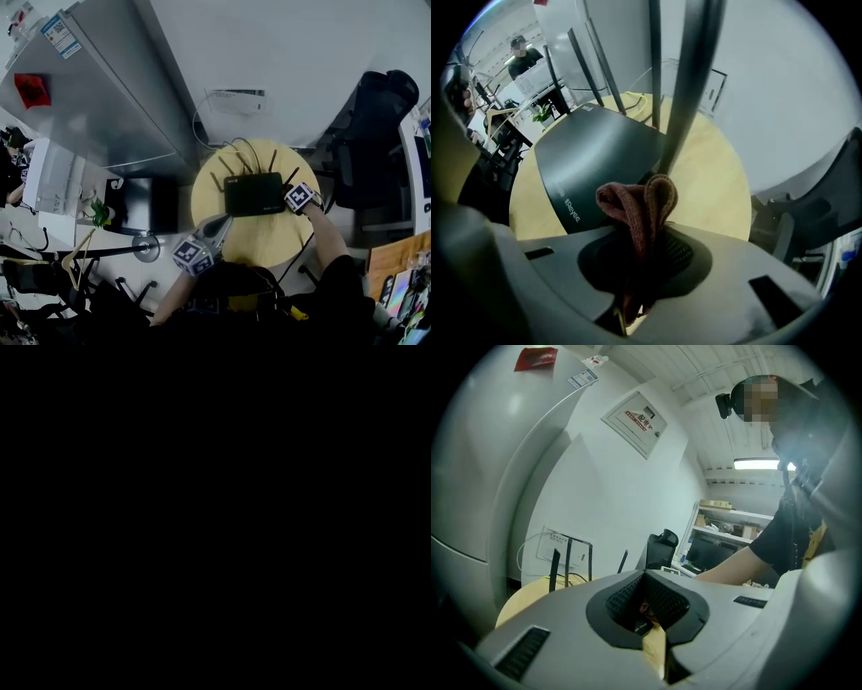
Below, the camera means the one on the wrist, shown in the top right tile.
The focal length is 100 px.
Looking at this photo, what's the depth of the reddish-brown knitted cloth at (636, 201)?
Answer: The depth is 3.4 inches.
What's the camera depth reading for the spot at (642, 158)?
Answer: Somewhere near 4.6 inches.
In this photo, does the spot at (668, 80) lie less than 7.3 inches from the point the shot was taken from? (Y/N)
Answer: N
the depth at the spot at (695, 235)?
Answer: About 2.4 inches.
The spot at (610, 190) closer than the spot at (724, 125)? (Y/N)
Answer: Y
